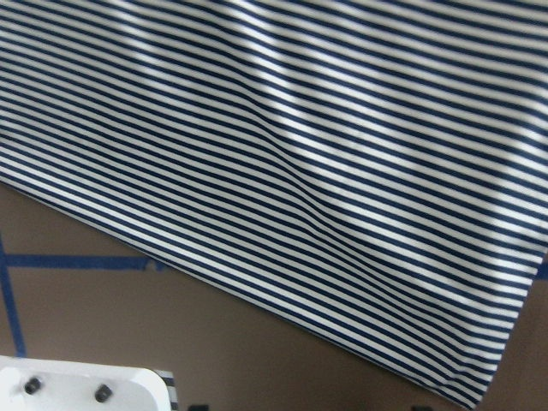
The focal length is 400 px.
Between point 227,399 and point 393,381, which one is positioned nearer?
point 393,381

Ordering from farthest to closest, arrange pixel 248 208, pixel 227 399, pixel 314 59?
pixel 227 399, pixel 248 208, pixel 314 59

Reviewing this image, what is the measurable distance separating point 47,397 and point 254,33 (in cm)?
32.6

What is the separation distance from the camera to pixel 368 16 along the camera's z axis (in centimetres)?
21.7

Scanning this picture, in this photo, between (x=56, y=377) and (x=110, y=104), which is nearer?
(x=110, y=104)

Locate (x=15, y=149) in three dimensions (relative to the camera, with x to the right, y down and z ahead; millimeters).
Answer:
(-188, -40, 286)

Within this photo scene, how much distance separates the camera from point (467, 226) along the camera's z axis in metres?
0.227

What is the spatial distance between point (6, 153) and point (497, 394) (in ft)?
1.227

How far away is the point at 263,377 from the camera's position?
0.919 ft

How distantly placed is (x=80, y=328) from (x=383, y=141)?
26.5 centimetres

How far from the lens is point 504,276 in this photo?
0.229 meters

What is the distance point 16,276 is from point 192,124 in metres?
0.195

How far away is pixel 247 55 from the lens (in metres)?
0.234

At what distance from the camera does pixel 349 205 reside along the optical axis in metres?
0.237

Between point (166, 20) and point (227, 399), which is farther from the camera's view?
point (227, 399)

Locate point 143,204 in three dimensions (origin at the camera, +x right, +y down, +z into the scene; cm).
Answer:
(-9.0, 0.0, 27.1)

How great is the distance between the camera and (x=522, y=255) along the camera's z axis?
226 millimetres

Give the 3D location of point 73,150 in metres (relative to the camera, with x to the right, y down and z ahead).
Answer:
(-0.141, -0.038, 0.277)

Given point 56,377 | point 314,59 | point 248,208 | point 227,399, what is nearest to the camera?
point 314,59

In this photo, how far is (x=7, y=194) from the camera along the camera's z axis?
0.972 ft

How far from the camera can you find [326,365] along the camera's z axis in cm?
26.7

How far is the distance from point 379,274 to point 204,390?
0.159 m

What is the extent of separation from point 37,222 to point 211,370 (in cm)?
17.0
